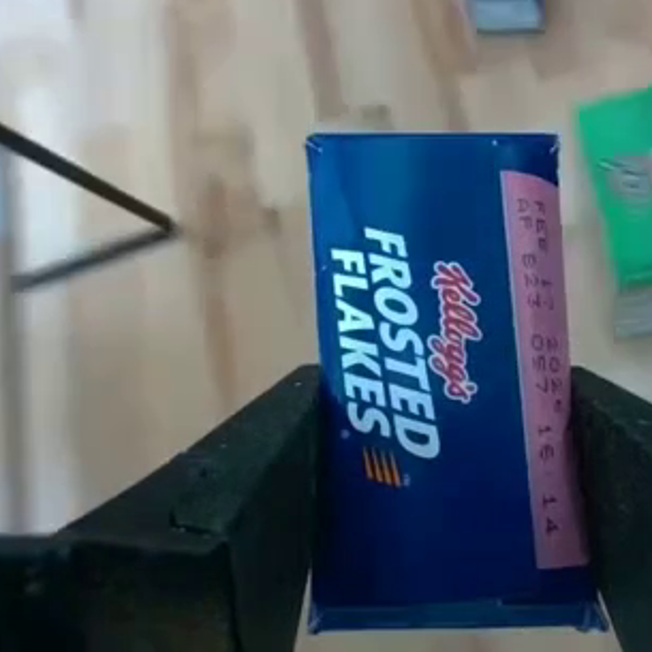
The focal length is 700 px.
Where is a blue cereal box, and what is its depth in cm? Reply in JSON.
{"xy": [452, 544], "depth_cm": 8.5}
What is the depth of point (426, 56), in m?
0.42
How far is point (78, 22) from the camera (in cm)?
50.8
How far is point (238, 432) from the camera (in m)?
0.08
